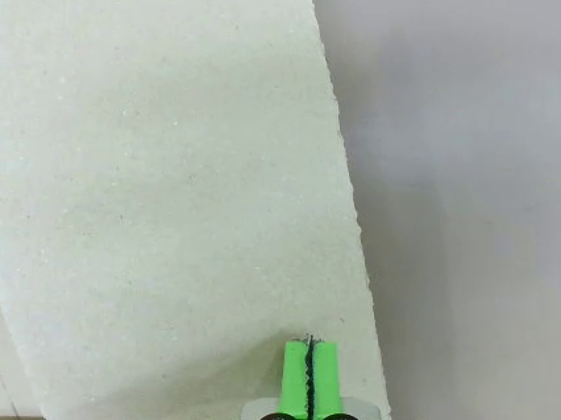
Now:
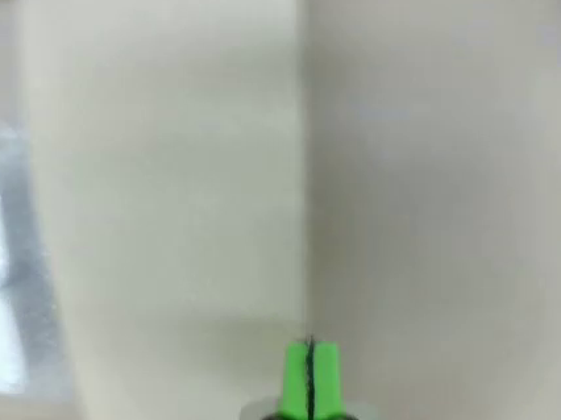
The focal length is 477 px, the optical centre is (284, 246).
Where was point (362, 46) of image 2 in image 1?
[440, 52]
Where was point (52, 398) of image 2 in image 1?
out of view
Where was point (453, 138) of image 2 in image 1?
out of view
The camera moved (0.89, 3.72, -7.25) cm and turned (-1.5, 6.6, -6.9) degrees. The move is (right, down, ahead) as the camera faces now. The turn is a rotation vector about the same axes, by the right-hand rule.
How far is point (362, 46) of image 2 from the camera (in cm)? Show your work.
Same point in image 1: (440, 52)
Lens distortion: too large to triangulate
Estimated depth ≈ 26.5 cm
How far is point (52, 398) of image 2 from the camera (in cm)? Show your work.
Same point in image 1: out of view, so can't triangulate
Estimated depth ≈ 33.7 cm
